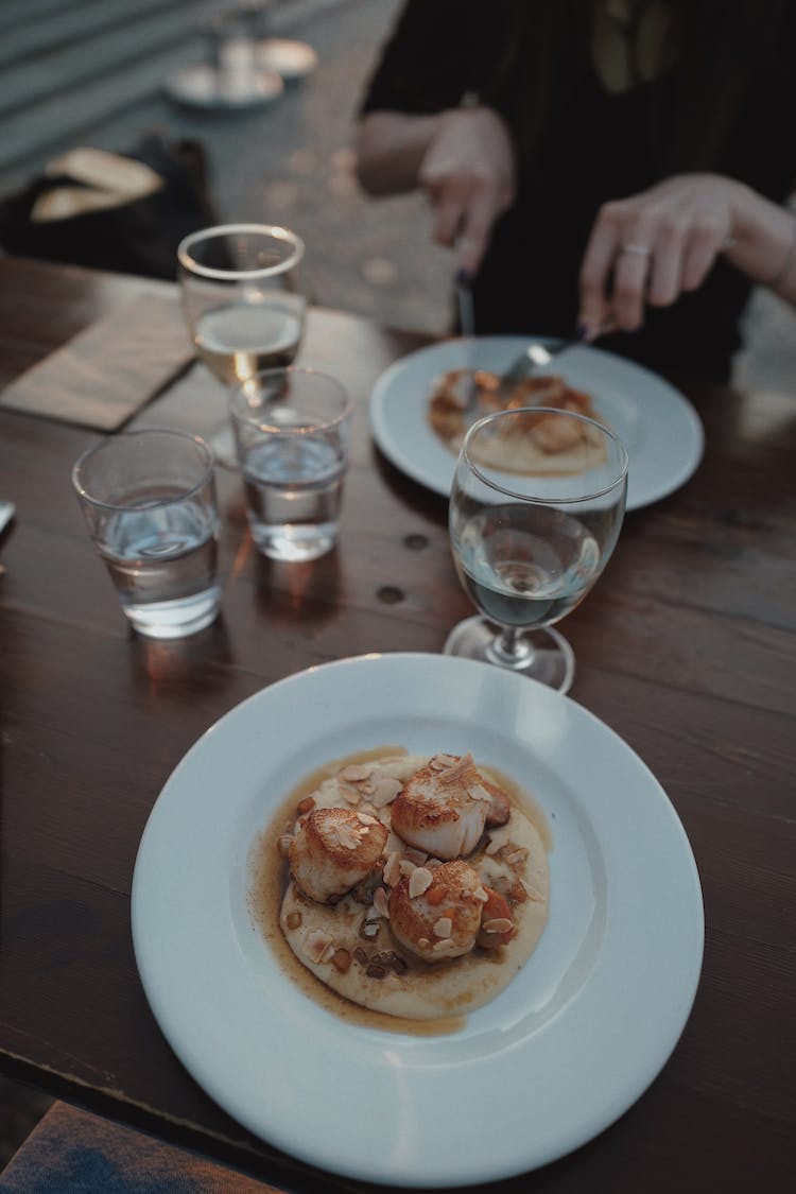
depth difference (the water glass located at (155, 526) farther than point (638, 822)): 127 millimeters
depth difference (point (161, 588) farther than the seared scallop located at (443, 808)): 127 millimeters
the wine glass located at (531, 534) z-depth: 613 millimeters
range the wine glass located at (531, 534) to the water glass located at (155, 526): 204 millimeters
sensor-to-point (404, 622) distance: 656 millimeters
point (269, 792) distance to camera: 545 millimeters
